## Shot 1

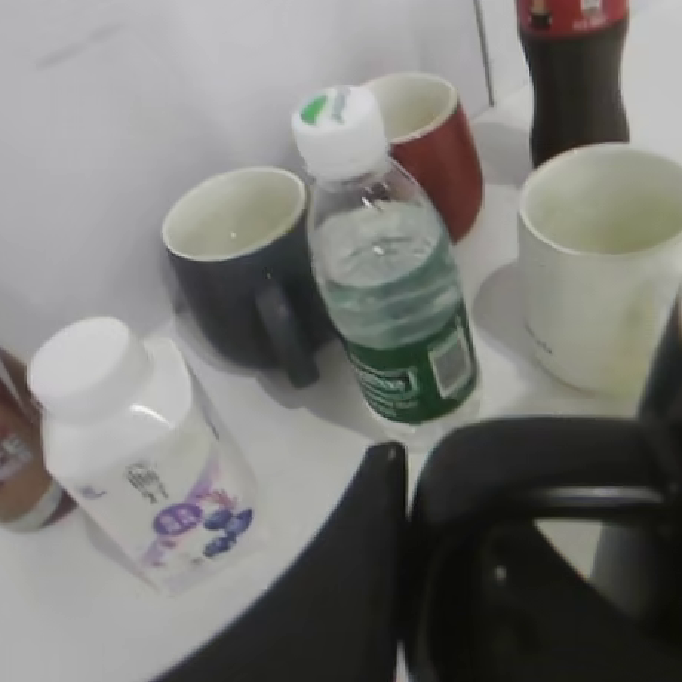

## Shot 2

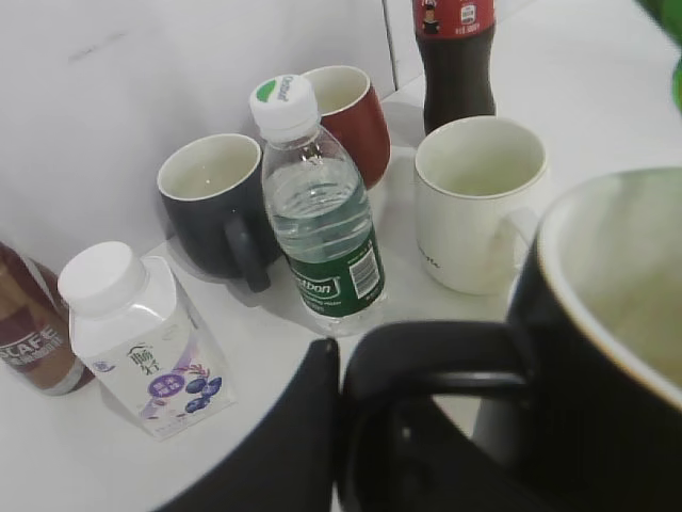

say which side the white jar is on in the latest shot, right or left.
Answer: left
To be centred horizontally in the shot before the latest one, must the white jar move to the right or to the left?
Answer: right
